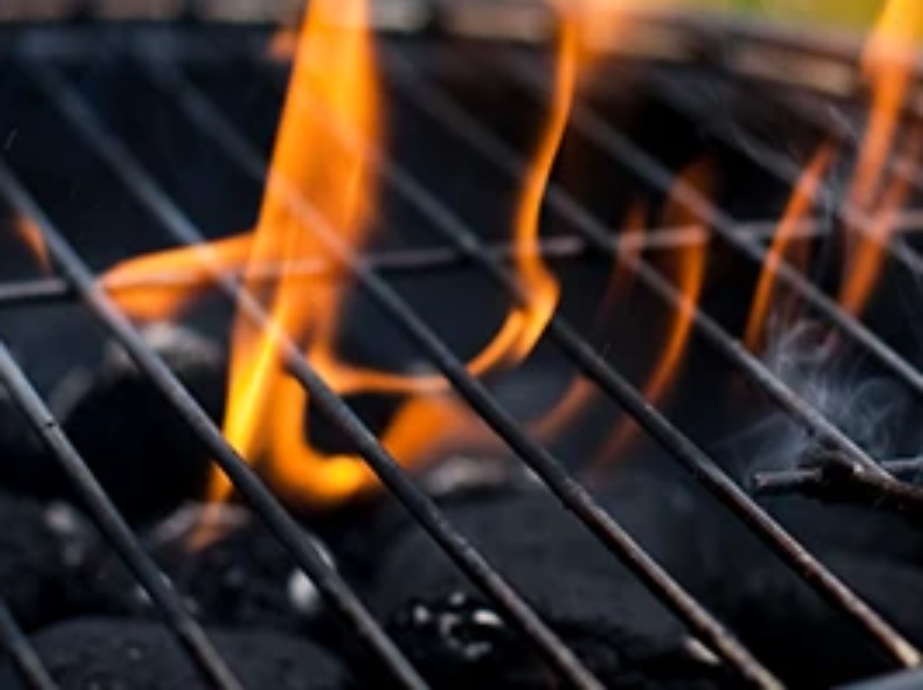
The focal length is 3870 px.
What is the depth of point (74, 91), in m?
0.623
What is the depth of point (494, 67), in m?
0.636
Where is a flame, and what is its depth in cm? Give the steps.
Location: (785, 244)
Edge pixels: (747, 348), (824, 147)
Span in pixels = sqrt((824 - 747)^2 + (348 - 147)^2) = 215 px
Physical span: about 3.1 cm
Distance = focal length * physical span / span in pixels = 3870 * 3.1 / 215 = 55.8 cm
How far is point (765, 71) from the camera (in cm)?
62.1
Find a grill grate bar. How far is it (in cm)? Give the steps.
Location: (615, 383)
Edge pixels: (144, 57), (914, 646)
Span in pixels = sqrt((914 - 144)^2 + (646 - 57)^2) = 969 px
Physical span: about 12.0 cm
Distance = focal length * physical span / span in pixels = 3870 * 12.0 / 969 = 47.9 cm
